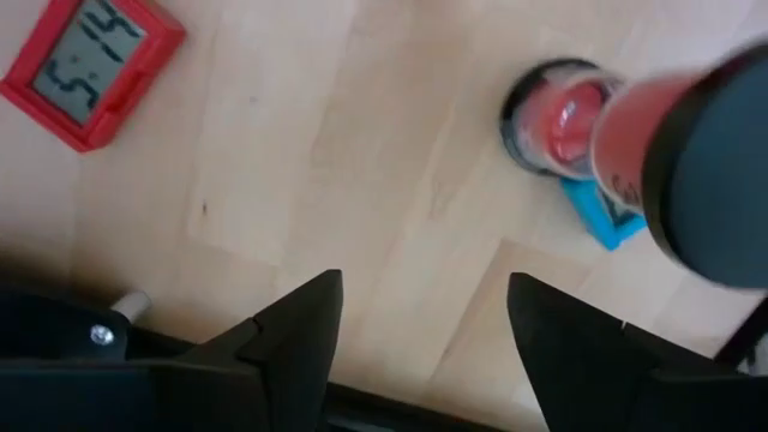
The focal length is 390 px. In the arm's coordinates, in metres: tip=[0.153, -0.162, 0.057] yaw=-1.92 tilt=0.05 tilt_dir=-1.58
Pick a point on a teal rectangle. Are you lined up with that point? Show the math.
Teal rectangle: at (600, 216)
Where the gripper would land: (404, 212)
Gap right in the image ≈ 0.081 m
Gap up in the image ≈ 0.002 m
Image right, in the arm's axes = (cos(yaw), sin(yaw)) = (cos(-1.92), sin(-1.92)) = (-0.342, -0.940)
Image up, in the arm's axes = (-sin(yaw), cos(yaw)) = (0.940, -0.342)
Move = gap right × image right + gap up × image up = 0.081 × (-0.342, -0.940) + 0.002 × (0.940, -0.342) = (-0.026, -0.077) m
New position = tip + move = (0.153, -0.162) + (-0.026, -0.077) = (0.127, -0.239) m
Length of the move = √((-0.026)² + (-0.077)²) = 0.081 m
Lined up (within 0.02 m)? 0.081 ≥ 0.02, so no
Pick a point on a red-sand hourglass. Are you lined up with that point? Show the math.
Red-sand hourglass: at (564, 120)
Where the gripper would land: (404, 212)
Gap right in the image ≈ 0.050 m
Gap up in the image ≈ 0.043 m
Image right, in the arm's axes = (cos(yaw), sin(yaw)) = (cos(-1.92), sin(-1.92)) = (-0.342, -0.940)
Image up, in the arm's axes = (-sin(yaw), cos(yaw)) = (0.940, -0.342)
Move = gap right × image right + gap up × image up = 0.050 × (-0.342, -0.940) + 0.043 × (0.940, -0.342) = (0.023, -0.062) m
New position = tip + move = (0.153, -0.162) + (0.023, -0.062) = (0.176, -0.224) m
Length of the move = √(0.023² + (-0.062)²) = 0.066 m
Lined up (within 0.02 m)? 0.066 ≥ 0.02, so no
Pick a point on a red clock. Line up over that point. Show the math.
Red clock: at (90, 65)
Where the gripper would land: (404, 212)
Gap right in the image ≈ -0.116 m
Gap up in the image ≈ 0.062 m
Image right, in the arm's axes = (cos(yaw), sin(yaw)) = (cos(-1.92), sin(-1.92)) = (-0.342, -0.940)
Image up, in the arm's axes = (-sin(yaw), cos(yaw)) = (0.940, -0.342)
Move = gap right × image right + gap up × image up = -0.116 × (-0.342, -0.940) + 0.062 × (0.940, -0.342) = (0.098, 0.088) m
New position = tip + move = (0.153, -0.162) + (0.098, 0.088) = (0.251, -0.074) m
Length of the move = √(0.098² + 0.088²) = 0.132 m
Lined up before the move (within 0.02 m)? 0.132 ≥ 0.02, so no
